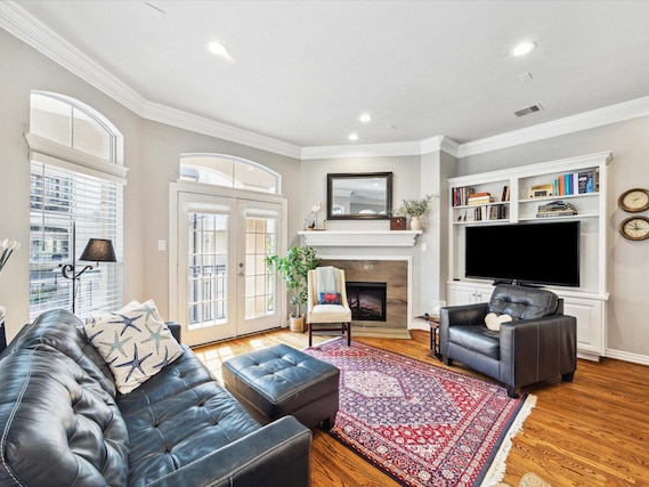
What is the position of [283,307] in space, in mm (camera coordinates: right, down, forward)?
(-620, 970, 4472)

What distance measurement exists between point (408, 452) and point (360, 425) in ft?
1.21

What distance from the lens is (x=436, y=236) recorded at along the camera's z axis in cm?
414

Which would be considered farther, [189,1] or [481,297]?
[481,297]

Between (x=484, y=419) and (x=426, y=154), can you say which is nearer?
(x=484, y=419)

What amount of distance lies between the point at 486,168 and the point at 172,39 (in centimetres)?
398

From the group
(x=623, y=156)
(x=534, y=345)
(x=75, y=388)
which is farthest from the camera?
(x=623, y=156)

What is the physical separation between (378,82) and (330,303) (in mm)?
2624

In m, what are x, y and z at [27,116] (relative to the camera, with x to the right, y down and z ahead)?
(-2.09, -0.90, 2.12)

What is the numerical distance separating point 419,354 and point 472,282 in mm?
1420

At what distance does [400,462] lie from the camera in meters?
1.71

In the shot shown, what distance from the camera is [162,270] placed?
11.1ft

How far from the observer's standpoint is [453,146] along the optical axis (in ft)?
14.0

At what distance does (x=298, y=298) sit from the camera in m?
4.36

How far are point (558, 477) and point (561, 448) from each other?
289 millimetres

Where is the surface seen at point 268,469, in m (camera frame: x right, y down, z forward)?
(-0.19, 0.78, 1.02)

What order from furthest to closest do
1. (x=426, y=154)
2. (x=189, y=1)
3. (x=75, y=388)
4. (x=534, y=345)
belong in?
(x=426, y=154)
(x=534, y=345)
(x=189, y=1)
(x=75, y=388)

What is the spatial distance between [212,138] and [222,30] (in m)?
1.79

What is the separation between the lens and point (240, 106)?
328 cm

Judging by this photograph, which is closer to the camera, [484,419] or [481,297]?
[484,419]

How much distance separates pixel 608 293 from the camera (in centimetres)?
313

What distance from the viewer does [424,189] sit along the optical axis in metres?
4.26

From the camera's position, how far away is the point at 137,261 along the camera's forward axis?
3134 millimetres
